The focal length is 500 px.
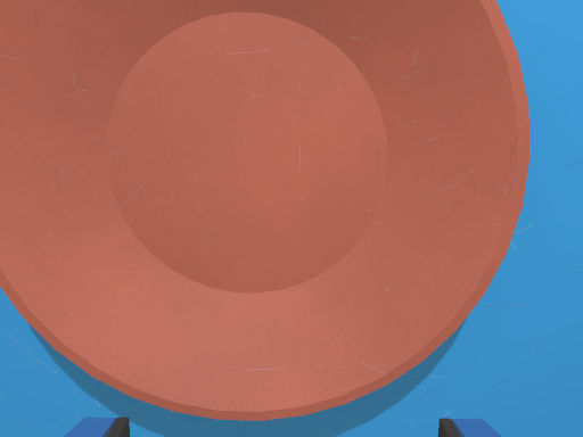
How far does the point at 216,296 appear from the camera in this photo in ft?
0.503

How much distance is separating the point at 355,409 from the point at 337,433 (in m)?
0.011

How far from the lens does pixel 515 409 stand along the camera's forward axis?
0.555 ft

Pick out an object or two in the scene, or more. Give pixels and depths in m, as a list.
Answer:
- plate (255,190): 0.146 m

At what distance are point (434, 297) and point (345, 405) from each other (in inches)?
2.18

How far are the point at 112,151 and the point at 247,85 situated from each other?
0.043m

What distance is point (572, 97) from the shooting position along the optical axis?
14.3cm

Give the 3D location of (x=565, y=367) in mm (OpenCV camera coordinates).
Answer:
(90, 49, 165)

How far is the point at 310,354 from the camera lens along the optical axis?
14.8 cm

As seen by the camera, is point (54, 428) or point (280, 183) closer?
point (280, 183)

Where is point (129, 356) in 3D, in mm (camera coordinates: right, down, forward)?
(-47, 40, 144)

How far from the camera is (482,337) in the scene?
0.532ft

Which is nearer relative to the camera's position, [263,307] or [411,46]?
[411,46]

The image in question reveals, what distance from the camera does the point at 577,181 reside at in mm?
149

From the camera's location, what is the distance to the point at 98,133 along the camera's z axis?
5.54 inches

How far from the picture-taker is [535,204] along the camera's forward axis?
15.1 centimetres

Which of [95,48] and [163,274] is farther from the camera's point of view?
[163,274]

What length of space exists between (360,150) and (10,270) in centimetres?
10.1
